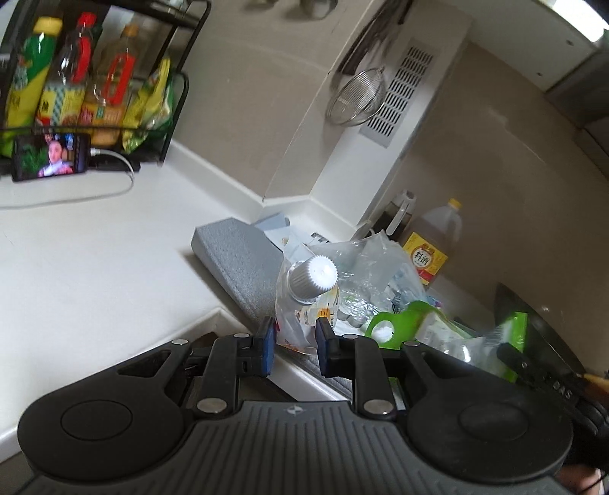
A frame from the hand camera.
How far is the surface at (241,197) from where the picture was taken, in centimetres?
approx. 54.5 cm
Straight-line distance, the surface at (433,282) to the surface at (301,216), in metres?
approx. 0.411 m
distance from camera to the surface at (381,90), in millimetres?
approx. 511 mm
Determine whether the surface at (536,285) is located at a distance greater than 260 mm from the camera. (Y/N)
Y
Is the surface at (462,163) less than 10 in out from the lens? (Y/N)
N
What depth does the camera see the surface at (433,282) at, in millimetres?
approx. 740 mm
